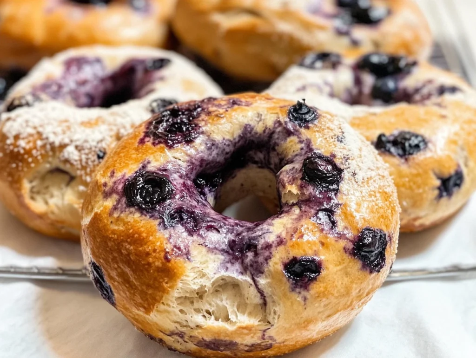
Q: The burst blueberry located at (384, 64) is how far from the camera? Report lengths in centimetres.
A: 28.3 centimetres
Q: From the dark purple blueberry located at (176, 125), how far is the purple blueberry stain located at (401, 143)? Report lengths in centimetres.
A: 7.5 centimetres
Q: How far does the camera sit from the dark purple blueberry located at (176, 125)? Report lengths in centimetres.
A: 22.3 centimetres
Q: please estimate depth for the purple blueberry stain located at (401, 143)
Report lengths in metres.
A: 0.245 metres
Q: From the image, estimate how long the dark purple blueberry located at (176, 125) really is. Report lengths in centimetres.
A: 1.7 centimetres
